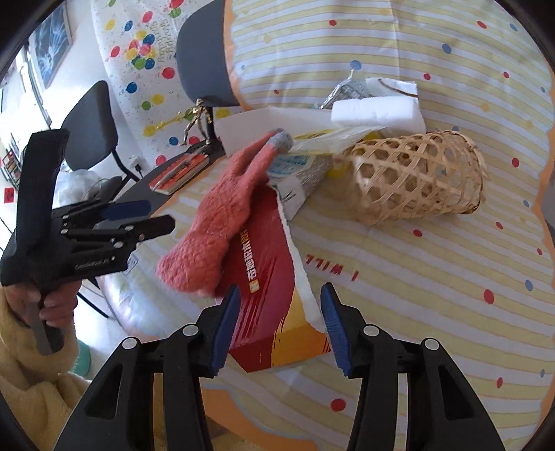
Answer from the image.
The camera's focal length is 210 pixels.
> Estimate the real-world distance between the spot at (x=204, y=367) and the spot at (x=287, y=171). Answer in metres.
0.176 metres.
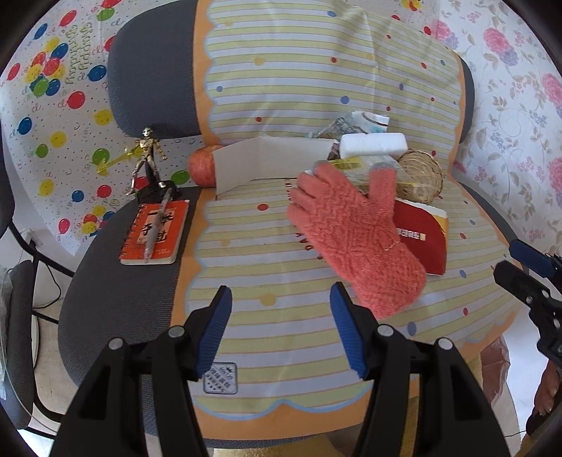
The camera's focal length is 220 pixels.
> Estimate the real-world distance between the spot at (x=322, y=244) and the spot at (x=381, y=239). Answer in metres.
0.058 metres.
